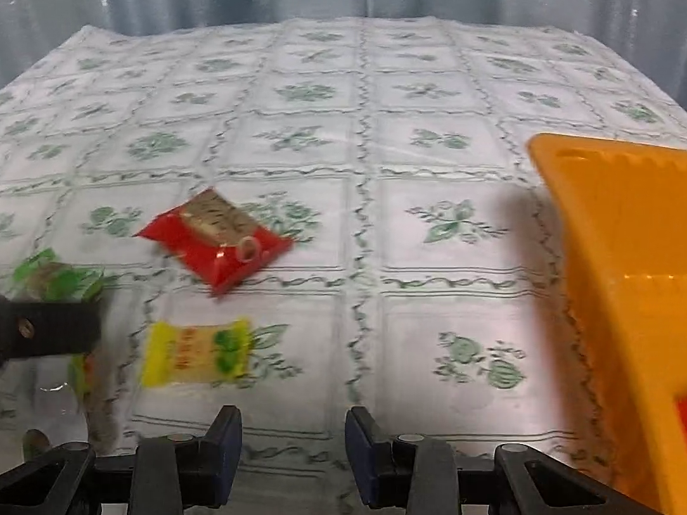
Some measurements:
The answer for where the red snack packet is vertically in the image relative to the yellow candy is up.
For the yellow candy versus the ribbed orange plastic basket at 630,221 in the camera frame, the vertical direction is down.
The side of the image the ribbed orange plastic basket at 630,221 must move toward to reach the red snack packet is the left.
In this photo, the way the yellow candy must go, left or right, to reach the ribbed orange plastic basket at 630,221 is right.
